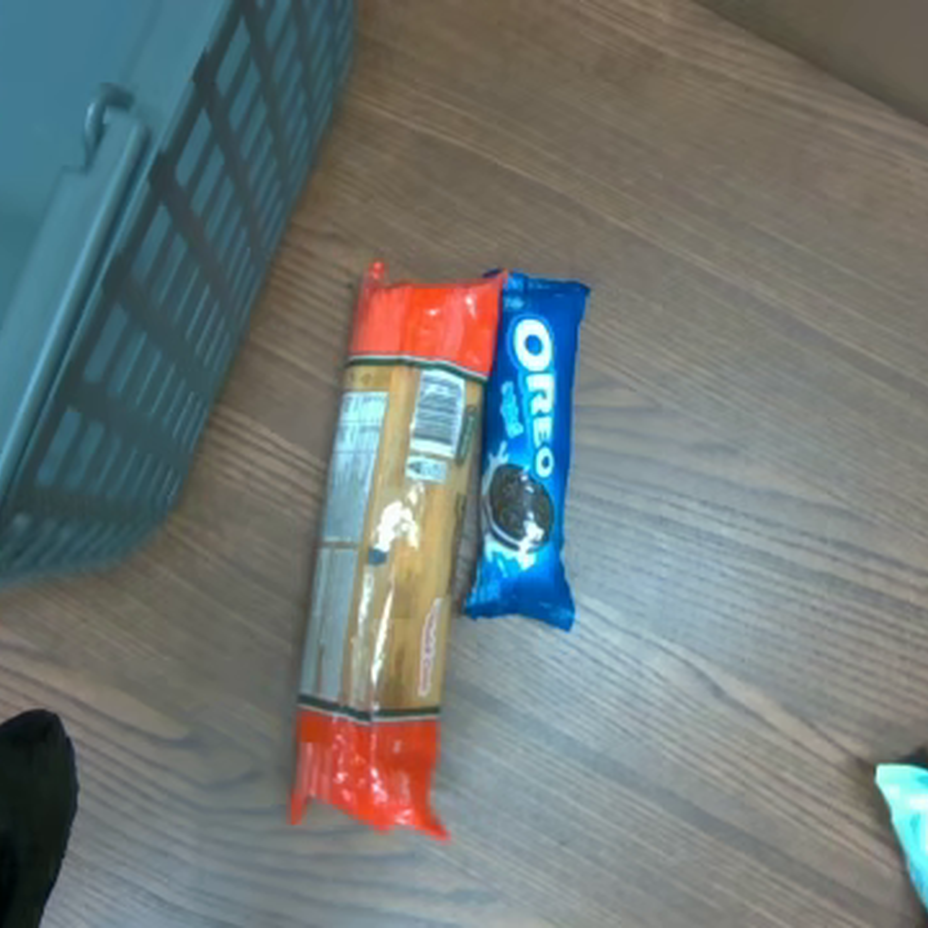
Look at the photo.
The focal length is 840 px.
If this photo were flipped upside down, would the long orange cracker pack @ (426,323) appear below the blue Oreo pack @ (524,589)?
1. no 2. yes
2.
With y measured downward from the top of the image, whose center has the higher y number, the long orange cracker pack @ (426,323) or the blue Oreo pack @ (524,589)?
1. the long orange cracker pack 2. the blue Oreo pack
2.
